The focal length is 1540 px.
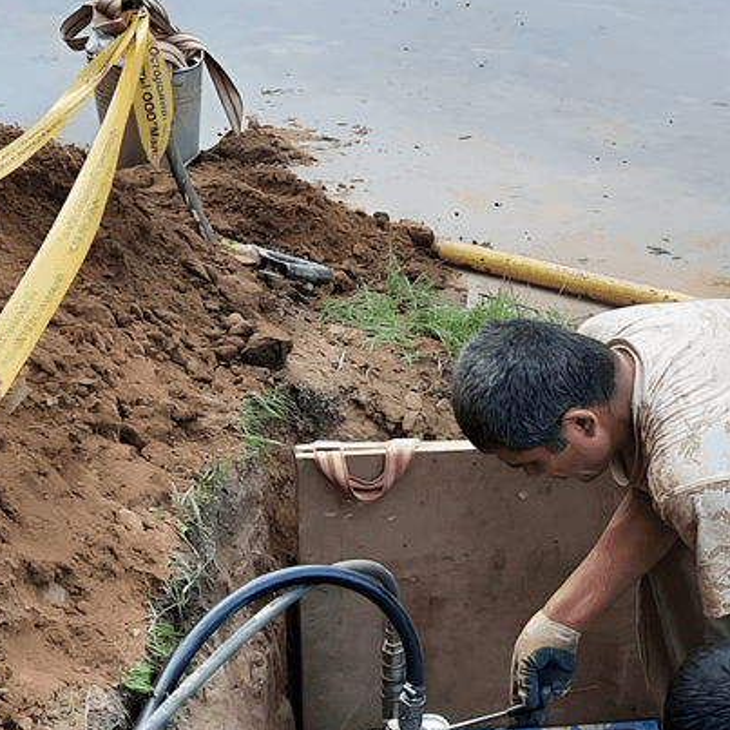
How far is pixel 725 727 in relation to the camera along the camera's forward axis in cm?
209

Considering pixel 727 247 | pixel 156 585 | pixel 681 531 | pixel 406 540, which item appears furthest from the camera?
pixel 727 247

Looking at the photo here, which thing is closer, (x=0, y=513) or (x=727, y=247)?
(x=0, y=513)

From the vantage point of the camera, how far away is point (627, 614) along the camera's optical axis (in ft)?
12.8

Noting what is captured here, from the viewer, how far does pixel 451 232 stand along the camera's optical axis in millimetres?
4872

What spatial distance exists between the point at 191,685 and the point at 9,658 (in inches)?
14.4

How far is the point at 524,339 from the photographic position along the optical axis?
8.84ft

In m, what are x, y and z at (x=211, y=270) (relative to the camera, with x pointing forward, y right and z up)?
(4.15, -0.40, 0.25)

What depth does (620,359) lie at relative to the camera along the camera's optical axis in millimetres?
2761

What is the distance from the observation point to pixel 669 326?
9.23 feet

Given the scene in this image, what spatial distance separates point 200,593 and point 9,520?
421 millimetres

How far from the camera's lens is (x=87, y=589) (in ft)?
9.98

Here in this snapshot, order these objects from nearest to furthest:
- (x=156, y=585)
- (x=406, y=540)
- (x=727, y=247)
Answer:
(x=156, y=585) < (x=406, y=540) < (x=727, y=247)

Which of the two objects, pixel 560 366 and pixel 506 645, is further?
pixel 506 645

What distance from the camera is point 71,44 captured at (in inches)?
166

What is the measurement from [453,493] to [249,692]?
0.75 metres

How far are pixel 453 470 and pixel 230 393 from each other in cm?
57

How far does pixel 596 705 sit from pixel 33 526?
1662 millimetres

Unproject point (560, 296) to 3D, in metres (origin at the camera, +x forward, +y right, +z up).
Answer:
(4.45, 0.57, 0.20)

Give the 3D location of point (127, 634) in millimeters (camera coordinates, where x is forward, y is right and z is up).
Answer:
(2971, -444, -512)

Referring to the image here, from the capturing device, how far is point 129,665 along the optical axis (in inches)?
114

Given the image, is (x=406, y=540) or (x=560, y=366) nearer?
(x=560, y=366)

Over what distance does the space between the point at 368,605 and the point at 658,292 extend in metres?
1.26
